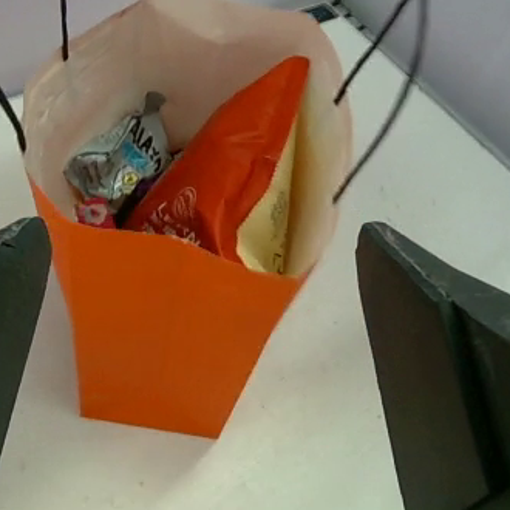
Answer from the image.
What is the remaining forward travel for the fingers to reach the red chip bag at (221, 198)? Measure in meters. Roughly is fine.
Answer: 0.12
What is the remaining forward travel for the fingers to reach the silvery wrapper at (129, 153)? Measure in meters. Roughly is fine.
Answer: 0.21
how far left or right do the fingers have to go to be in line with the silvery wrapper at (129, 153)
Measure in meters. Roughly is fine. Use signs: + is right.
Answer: -0.06
